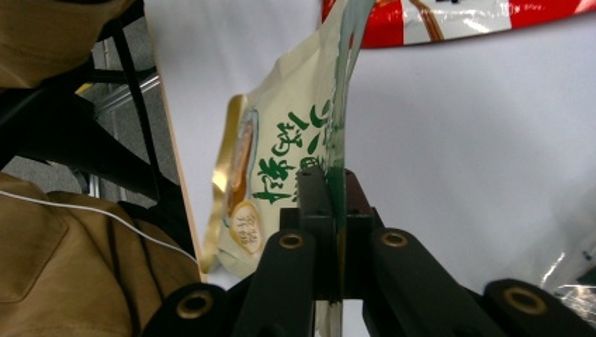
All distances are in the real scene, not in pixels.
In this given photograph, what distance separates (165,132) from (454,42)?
3.765 ft

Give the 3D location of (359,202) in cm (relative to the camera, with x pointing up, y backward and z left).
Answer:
(-0.9, -8.2, -1.6)

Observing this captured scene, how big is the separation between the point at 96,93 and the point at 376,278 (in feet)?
5.219

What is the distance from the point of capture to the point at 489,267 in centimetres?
14.8

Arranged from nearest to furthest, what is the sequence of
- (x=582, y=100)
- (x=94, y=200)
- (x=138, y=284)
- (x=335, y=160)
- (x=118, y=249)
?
1. (x=335, y=160)
2. (x=582, y=100)
3. (x=138, y=284)
4. (x=118, y=249)
5. (x=94, y=200)

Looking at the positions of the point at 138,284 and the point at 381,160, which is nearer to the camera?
the point at 381,160

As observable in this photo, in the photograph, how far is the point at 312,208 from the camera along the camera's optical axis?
8.0cm

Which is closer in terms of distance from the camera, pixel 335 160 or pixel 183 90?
pixel 335 160

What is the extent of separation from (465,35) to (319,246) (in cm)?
17.0

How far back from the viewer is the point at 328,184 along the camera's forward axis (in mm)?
93

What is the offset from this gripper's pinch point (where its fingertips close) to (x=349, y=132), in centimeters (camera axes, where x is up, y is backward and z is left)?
(2.9, -7.9, -2.4)

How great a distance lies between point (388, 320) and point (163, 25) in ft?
1.006

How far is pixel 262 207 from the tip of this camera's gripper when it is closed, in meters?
0.070

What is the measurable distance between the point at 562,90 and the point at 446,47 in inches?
2.56

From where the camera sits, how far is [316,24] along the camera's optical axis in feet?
0.734

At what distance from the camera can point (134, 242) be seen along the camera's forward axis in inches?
10.63

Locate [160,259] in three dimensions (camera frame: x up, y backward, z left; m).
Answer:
(-0.080, -0.270, 0.121)

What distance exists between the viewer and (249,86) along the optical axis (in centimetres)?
22.8

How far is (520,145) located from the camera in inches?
6.25

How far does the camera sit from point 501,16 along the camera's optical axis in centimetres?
17.5

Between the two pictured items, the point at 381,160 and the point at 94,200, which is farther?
the point at 94,200

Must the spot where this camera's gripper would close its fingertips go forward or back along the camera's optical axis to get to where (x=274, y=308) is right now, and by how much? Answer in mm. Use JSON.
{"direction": "back", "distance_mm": 61}

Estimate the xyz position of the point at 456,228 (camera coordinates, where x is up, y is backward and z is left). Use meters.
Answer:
(-0.031, -0.158, -0.082)

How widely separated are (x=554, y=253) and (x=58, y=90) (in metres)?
0.383

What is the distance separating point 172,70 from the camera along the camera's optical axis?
0.851 feet

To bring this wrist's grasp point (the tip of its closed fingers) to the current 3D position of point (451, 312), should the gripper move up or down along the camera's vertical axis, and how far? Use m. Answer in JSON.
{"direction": "down", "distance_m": 0.017}

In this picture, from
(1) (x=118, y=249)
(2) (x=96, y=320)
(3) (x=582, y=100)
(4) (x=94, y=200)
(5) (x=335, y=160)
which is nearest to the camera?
(5) (x=335, y=160)
